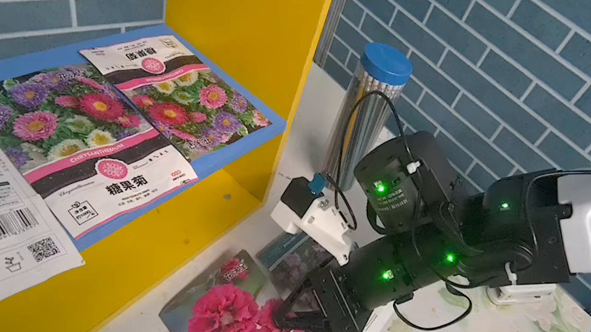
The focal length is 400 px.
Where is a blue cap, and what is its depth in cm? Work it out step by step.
Location: (388, 66)
Opposite edges: (362, 56), (411, 72)
Apparent span = √((411 - 362)² + (72 - 56)²) = 52 px
True span ≈ 6.6 cm
Distance from the camera = focal length · true span / apparent span = 400 · 6.6 / 52 = 50.8 cm
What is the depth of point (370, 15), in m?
0.79
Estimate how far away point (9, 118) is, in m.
0.33
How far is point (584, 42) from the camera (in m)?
0.59
